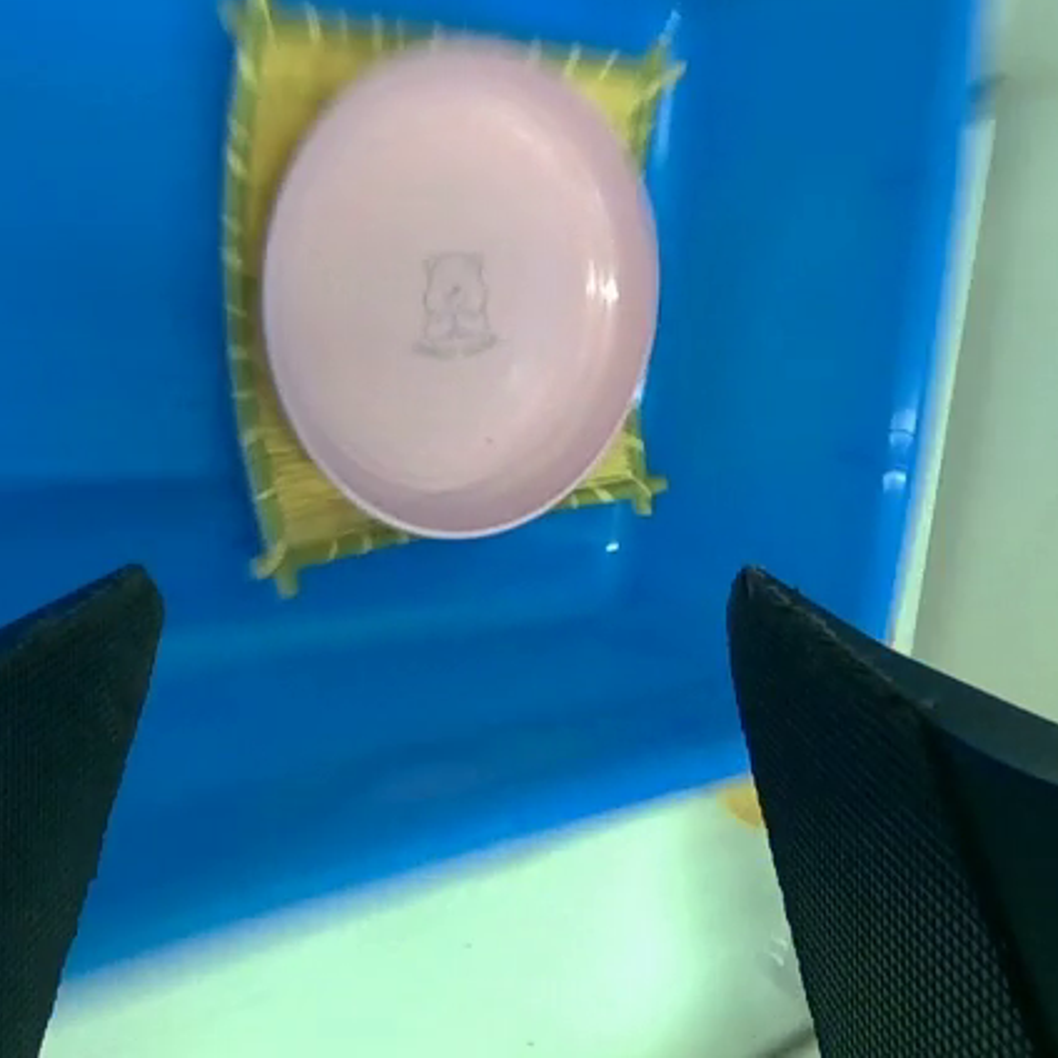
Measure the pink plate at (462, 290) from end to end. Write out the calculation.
Physical size: about 19.8 cm
Opposite edges: (435, 534), (484, 44)
Apparent size = sqrt((484 - 435)^2 + (534 - 44)^2) = 492 px
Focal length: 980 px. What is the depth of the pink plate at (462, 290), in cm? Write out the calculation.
Distance = focal length * physical size / apparent size = 980 * 19.8 / 492 = 39.4 cm
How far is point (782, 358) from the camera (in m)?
0.452
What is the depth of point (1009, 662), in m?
0.726
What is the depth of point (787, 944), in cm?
71.5
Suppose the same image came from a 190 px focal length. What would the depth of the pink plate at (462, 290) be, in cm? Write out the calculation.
Distance = focal length * physical size / apparent size = 190 * 19.8 / 492 = 7.6 cm
